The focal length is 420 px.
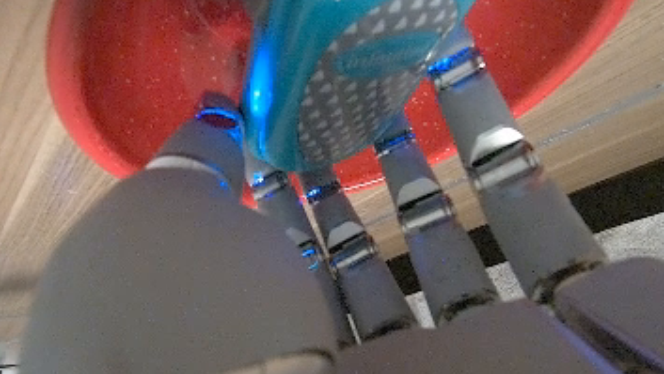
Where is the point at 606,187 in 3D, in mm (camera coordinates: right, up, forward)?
(333, -3, 558)

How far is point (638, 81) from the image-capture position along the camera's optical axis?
31.9 cm

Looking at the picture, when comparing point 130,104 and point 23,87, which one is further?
point 23,87

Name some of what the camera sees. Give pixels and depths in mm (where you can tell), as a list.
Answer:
- red bowl [153,74]: 147 mm
- blue phone [369,6]

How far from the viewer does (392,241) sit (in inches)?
24.76

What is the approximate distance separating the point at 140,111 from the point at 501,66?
0.134 metres

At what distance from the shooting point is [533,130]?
1.165 feet

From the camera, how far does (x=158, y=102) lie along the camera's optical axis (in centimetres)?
15.4

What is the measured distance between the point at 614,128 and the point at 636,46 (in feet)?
0.476

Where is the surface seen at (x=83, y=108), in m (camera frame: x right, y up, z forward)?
(-0.067, 0.019, 0.107)

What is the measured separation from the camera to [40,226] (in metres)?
0.293

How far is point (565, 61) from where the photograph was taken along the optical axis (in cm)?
14.9

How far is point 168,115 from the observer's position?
6.31 inches

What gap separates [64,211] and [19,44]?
16.5 cm

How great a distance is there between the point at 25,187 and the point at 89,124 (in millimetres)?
174

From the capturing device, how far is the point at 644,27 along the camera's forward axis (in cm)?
25.5
